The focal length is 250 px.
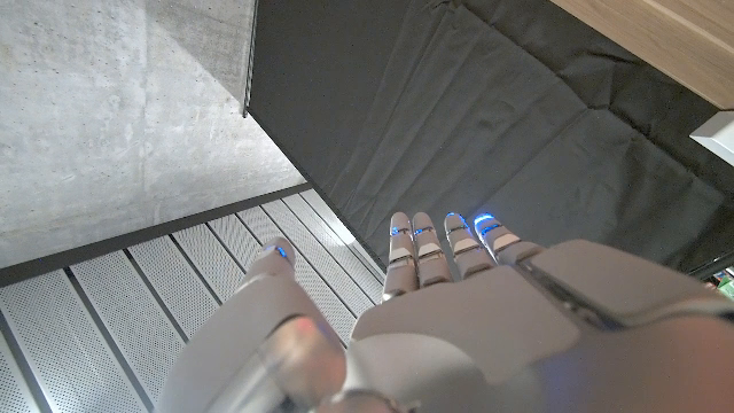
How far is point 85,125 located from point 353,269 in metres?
1.54

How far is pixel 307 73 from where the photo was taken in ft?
3.25

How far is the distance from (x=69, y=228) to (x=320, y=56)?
49.69 inches

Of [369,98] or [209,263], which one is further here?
[209,263]

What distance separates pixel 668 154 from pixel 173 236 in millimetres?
1942

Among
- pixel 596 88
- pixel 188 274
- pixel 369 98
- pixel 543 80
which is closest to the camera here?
pixel 596 88

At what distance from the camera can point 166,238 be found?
55.28 inches

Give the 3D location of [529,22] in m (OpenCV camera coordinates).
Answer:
(0.357, -0.401, 0.564)

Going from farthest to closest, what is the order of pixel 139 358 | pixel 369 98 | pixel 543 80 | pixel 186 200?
1. pixel 186 200
2. pixel 139 358
3. pixel 369 98
4. pixel 543 80

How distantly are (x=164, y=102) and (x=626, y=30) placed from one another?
1.42m

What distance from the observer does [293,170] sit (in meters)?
2.10

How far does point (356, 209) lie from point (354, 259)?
3.423ft

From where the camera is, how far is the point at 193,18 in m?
0.94

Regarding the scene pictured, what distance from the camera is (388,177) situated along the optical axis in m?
0.92

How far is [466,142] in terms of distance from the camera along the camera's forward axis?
0.73 m

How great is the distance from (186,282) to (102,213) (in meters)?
0.45

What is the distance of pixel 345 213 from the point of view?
1091 mm

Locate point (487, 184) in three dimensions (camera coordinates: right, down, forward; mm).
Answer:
(344, -92, 730)

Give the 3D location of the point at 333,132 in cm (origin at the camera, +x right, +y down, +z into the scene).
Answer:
(-13.9, -31.4, 100.5)

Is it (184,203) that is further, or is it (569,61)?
(184,203)

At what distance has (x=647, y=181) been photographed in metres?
0.54

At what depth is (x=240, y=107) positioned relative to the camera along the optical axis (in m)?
1.34

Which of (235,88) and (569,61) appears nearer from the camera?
(569,61)
